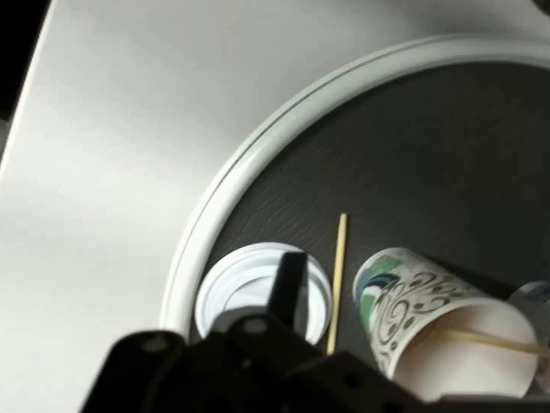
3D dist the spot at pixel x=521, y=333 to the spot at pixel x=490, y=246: 4.6 inches
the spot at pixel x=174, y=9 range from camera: 13.3 inches
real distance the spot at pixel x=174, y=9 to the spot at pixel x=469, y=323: 10.0 inches
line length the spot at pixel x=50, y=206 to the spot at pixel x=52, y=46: 3.8 inches
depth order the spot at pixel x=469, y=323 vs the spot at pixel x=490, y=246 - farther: the spot at pixel x=490, y=246
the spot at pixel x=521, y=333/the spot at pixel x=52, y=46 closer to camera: the spot at pixel x=521, y=333
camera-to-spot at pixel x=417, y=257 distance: 14.4 inches
